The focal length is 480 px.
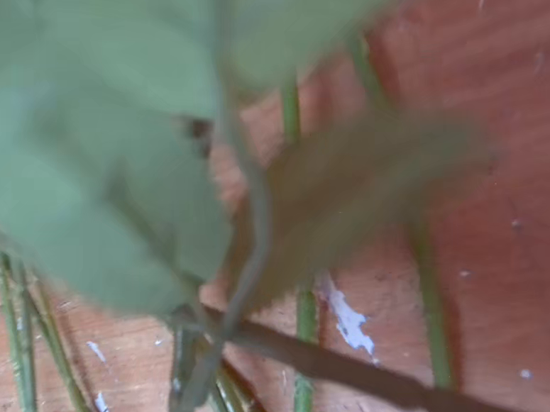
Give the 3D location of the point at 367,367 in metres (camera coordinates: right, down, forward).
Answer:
(0.025, 0.043, 0.141)

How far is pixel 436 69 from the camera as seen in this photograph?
13.6 cm

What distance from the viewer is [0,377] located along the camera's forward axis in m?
0.20

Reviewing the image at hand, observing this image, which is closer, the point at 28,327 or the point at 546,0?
the point at 546,0

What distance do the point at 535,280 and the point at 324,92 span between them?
2.72 inches

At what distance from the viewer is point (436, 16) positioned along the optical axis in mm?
136

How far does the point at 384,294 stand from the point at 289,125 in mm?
53

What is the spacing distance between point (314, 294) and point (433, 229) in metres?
0.04

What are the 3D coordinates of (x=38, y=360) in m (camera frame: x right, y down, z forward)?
(-0.102, 0.063, 0.187)

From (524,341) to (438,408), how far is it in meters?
0.03

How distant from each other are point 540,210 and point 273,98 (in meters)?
0.07

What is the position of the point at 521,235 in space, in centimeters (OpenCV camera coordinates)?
(5.7, 0.7, 13.0)

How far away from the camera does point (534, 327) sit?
12.9 centimetres

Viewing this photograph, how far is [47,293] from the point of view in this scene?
7.26 inches

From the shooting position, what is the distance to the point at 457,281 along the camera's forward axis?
0.439 feet

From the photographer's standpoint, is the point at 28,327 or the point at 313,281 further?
the point at 28,327

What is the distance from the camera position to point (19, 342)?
190 mm

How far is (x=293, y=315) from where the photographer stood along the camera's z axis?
148 mm

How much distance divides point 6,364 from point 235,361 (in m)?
0.12

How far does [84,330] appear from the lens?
0.18 m
